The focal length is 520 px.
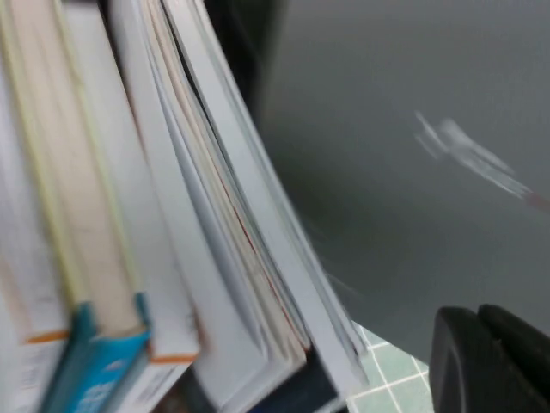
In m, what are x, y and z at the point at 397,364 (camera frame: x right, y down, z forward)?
(0.130, 0.164, 0.564)

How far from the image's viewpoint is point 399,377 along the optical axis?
55.4 cm

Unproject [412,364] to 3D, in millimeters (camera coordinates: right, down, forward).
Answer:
(147, 165, 567)

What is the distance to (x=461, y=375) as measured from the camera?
90 millimetres

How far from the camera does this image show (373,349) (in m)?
0.57

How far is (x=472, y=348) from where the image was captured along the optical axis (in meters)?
0.09

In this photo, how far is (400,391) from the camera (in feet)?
1.78

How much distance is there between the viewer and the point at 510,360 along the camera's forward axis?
90 millimetres

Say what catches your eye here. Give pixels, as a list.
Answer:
- grey cover [412,156]

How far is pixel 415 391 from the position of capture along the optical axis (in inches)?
21.54

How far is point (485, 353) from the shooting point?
0.298 feet
